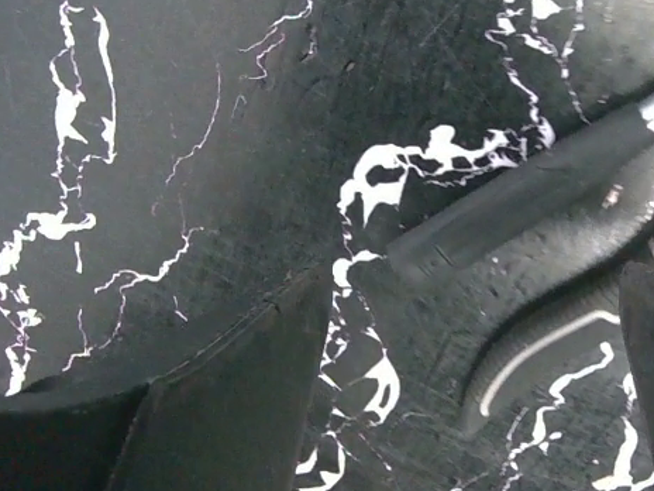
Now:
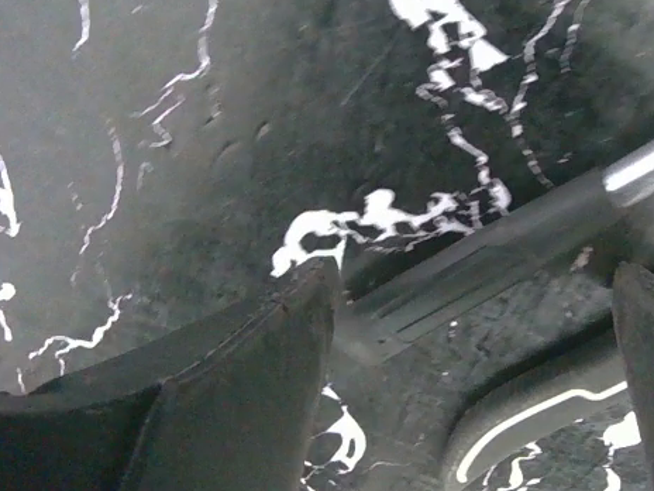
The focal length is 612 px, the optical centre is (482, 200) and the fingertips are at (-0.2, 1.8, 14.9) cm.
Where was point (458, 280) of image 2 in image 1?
[500, 215]
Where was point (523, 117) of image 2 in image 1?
[570, 62]
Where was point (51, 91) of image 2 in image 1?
[173, 27]
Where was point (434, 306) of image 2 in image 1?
[477, 241]
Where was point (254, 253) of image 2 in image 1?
[323, 185]
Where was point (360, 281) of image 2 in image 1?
[415, 213]
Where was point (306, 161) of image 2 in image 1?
[383, 97]
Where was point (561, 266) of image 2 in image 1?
[592, 200]
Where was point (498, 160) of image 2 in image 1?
[547, 99]
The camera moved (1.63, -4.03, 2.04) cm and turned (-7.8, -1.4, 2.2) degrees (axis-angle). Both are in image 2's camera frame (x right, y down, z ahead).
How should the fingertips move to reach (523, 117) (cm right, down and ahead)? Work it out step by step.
In image 1: (570, 62)
Lens distortion: small
Corrected for the turn = (570, 62) rotated by (7.8, 1.4, -2.2) degrees = (582, -33)
Parallax in y = -33 - 117 = -150 px
Pixels from centre = -33 - 200 = -233 px
Depth = (focal length * move down - pixels from centre * move ahead) / parallax = (612 * (-4.03) - (-233) * 2.04) / (-150) = (-2466.36 - (-475.32)) / (-150) = -1991.04 / (-150) = 13.3 cm
Right of the camera = (x - centre x) * depth / focal length = (523 - 482) * 13.3 / 612 = 0.9 cm
Down from the camera = (y - centre y) * depth / focal length = (117 - 200) * 13.3 / 612 = -1.8 cm
From the fingertips = (right, down, depth) - fingertips = (0.9, -1.8, 13.3) - (-0.2, 1.8, 14.9) = (1.1, -3.6, -1.6) cm
Between the fingers? no
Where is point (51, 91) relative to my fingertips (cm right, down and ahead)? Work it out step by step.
In image 1: (173, 27)
Lens distortion: small
Corrected for the turn = (173, 27) rotated by (7.8, 1.4, -2.2) degrees = (169, -52)
Parallax in y = -52 - 91 = -143 px
Pixels from centre = -52 - 200 = -252 px
Depth = (focal length * move down - pixels from centre * move ahead) / parallax = (612 * (-4.03) - (-252) * 2.04) / (-143) = (-2466.36 - (-514.08)) / (-143) = -1952.28 / (-143) = 13.7 cm
Right of the camera ≈ -9.8 cm
Down from the camera ≈ -2.5 cm
From the fingertips = (right, down, depth) - fingertips = (-9.8, -2.5, 13.7) - (-0.2, 1.8, 14.9) = (-9.6, -4.3, -1.2) cm
Between the fingers? no
